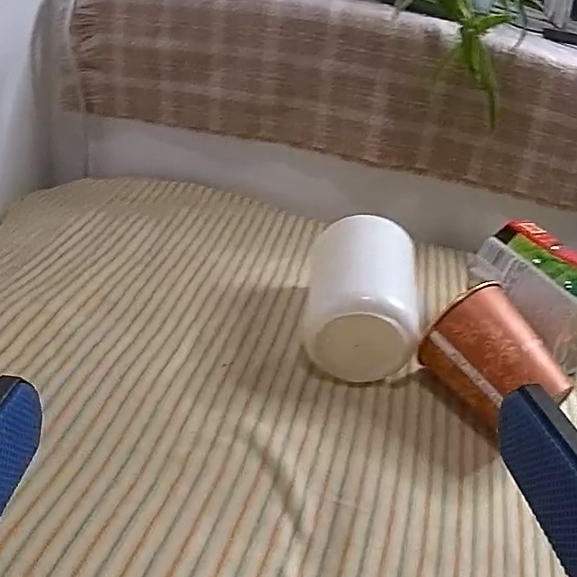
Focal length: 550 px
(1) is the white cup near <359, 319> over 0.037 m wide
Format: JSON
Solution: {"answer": true}
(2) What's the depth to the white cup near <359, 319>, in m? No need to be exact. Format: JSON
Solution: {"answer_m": 0.32}
